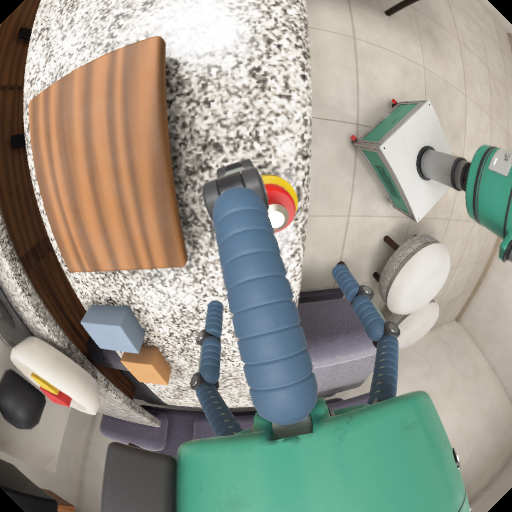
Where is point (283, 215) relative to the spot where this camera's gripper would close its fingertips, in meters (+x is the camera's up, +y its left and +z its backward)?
(0.040, -0.016, -0.016)

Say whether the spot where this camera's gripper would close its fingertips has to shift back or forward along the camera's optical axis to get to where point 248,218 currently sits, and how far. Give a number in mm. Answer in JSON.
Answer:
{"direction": "back", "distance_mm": 126}

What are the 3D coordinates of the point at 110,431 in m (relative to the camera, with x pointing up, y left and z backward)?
(-1.285, 1.066, -0.859)

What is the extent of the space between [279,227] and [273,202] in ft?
0.082

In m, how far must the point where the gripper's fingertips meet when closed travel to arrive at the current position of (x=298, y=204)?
0.106

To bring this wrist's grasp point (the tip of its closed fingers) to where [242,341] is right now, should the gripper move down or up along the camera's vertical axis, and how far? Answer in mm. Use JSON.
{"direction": "down", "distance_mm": 17}

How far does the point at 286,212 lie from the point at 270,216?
1.6 centimetres

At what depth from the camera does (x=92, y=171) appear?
0.160 metres

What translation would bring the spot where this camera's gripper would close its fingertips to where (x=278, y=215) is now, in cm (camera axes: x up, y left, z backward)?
(4.0, -1.1, -1.5)

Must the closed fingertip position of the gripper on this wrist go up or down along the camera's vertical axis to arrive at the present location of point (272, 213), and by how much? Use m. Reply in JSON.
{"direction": "up", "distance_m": 0.041}

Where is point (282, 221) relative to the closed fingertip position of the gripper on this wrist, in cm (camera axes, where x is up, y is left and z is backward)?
(3.5, -1.5, -1.8)

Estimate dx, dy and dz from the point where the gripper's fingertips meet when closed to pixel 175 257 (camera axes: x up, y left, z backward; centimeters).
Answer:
(0.0, 10.0, -4.7)

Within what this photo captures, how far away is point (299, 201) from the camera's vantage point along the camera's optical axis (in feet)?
0.806

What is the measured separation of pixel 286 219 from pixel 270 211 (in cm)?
1.8

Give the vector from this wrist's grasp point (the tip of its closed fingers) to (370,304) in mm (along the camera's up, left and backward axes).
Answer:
(-35, -77, 38)

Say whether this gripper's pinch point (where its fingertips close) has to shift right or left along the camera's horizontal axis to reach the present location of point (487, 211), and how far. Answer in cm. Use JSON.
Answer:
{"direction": "right", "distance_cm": 80.9}

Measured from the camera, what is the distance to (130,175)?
0.170 metres

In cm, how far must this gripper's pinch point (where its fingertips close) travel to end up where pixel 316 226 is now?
119.3

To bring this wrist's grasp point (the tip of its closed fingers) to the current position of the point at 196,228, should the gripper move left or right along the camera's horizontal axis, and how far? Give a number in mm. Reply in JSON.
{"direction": "left", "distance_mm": 84}

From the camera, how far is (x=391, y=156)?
2.504 feet
